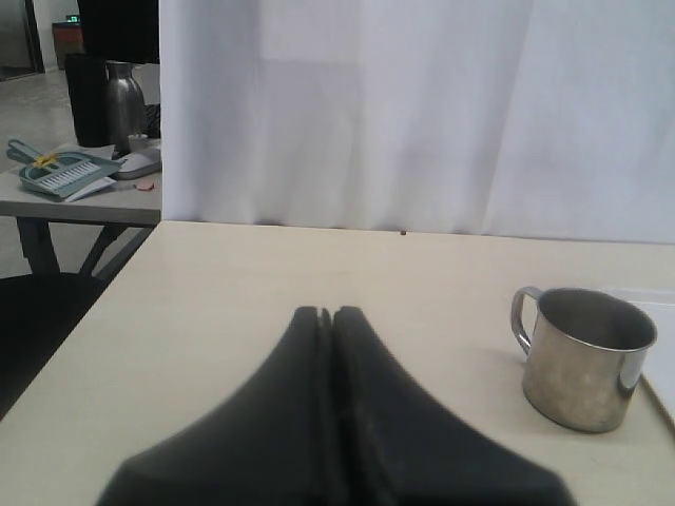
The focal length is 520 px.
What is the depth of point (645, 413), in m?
0.411
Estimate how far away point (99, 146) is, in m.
1.053
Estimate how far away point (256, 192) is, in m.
0.692
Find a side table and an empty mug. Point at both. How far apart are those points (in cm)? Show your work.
Side table: pixel (105, 210), depth ≈ 79.1 cm
Empty mug: pixel (583, 359), depth ≈ 36.8 cm
Offset across the image ≈ 53.5 cm
Depth offset = 79.1 - 36.8 = 42.3 cm
Straight-line distance = √(offset across the image² + depth offset²) = √(53.5² + 42.3²) = 68.2 cm
